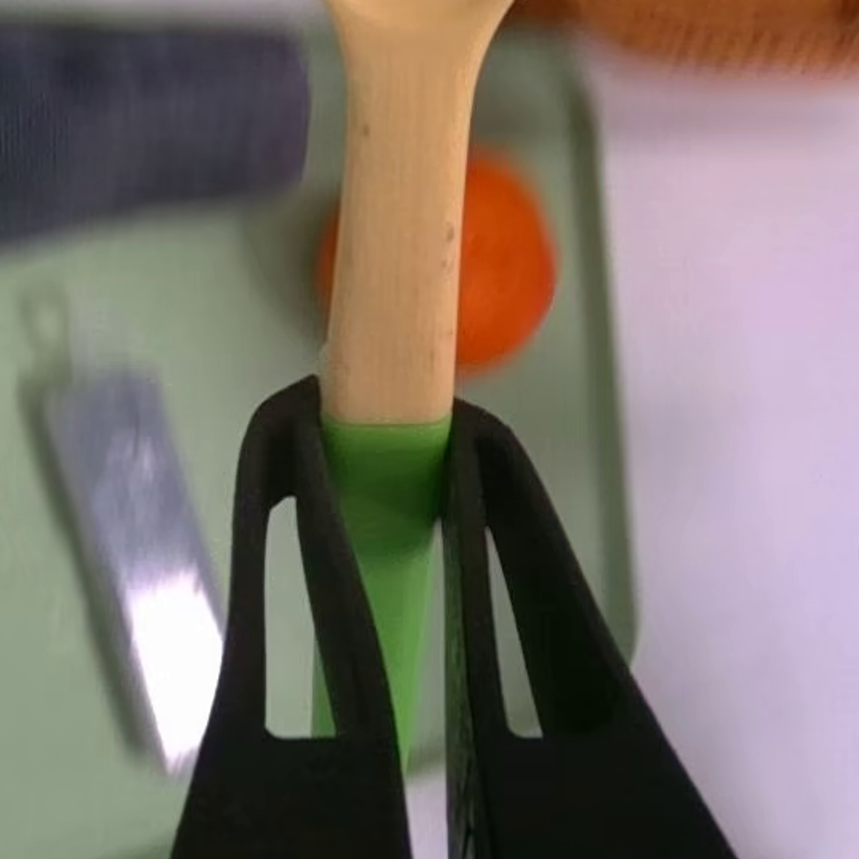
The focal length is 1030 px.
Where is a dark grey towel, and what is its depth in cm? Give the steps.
Position in the image: (40, 125)
Endpoints: (70, 24), (76, 224)
Span in pixels = sqrt((76 - 70)**2 + (224 - 24)**2) = 200 px
True span ~ 4.9 cm
Depth = focal length * true span / span in pixels = 1030 * 4.9 / 200 = 25.2 cm
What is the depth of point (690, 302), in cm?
45.7
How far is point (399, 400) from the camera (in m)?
0.104
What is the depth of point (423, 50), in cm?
10.5
